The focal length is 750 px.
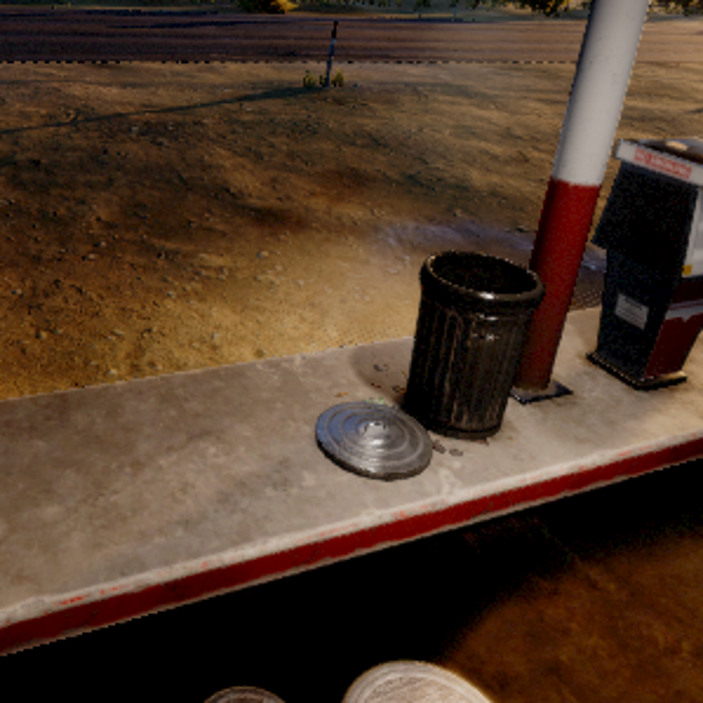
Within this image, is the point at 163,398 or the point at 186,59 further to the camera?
the point at 186,59

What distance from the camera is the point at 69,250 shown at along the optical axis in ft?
20.2

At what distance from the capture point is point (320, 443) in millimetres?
4157

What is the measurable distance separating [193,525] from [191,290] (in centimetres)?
277

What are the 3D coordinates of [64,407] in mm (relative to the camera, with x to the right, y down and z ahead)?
(-1602, 312, 4098)

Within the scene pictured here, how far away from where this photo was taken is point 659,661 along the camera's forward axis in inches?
145

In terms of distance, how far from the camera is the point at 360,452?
13.5ft

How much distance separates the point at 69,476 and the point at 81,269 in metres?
2.71

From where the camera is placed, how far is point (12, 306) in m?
5.26

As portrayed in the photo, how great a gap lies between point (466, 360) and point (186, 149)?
5.77 m

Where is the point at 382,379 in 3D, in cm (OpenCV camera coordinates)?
(17, 15, 490)

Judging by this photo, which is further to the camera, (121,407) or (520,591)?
(121,407)

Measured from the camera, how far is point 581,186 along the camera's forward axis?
172 inches

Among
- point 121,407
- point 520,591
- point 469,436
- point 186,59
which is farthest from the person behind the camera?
point 186,59

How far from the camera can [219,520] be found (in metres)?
3.59

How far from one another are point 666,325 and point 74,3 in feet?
70.6

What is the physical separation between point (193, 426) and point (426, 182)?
5.66 meters

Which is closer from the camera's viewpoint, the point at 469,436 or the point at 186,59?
the point at 469,436

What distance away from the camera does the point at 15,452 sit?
372 centimetres

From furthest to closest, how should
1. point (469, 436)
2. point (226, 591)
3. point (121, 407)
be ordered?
point (469, 436)
point (121, 407)
point (226, 591)

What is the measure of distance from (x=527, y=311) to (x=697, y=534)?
1.48 metres

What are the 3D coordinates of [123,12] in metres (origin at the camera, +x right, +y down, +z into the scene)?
(-6.34, -9.43, 19.20)

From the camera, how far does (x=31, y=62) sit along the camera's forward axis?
11.9 metres
